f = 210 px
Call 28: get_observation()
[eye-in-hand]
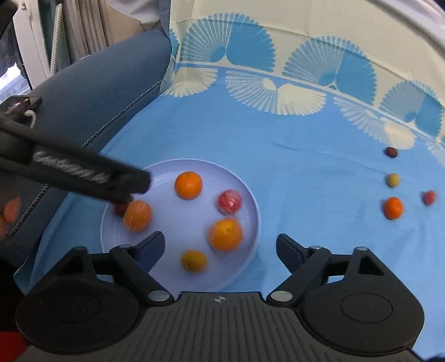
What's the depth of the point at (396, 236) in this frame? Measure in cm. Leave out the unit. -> 23.1
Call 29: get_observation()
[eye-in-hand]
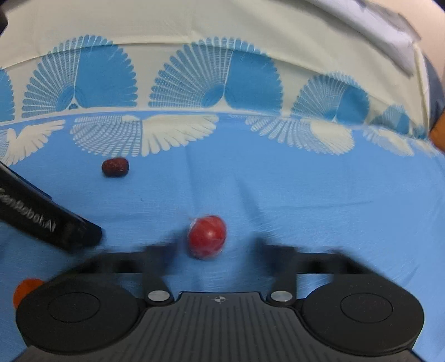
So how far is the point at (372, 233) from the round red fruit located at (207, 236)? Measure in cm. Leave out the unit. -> 17.1
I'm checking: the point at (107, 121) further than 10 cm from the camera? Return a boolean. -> True
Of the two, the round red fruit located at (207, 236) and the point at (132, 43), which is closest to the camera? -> round red fruit located at (207, 236)
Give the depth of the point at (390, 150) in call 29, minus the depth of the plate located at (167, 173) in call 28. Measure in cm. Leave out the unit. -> 6.8
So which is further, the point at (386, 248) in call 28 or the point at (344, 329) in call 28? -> point at (386, 248) in call 28
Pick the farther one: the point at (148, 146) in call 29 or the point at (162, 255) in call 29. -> point at (148, 146) in call 29
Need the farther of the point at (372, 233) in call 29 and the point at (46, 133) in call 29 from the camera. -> point at (46, 133) in call 29
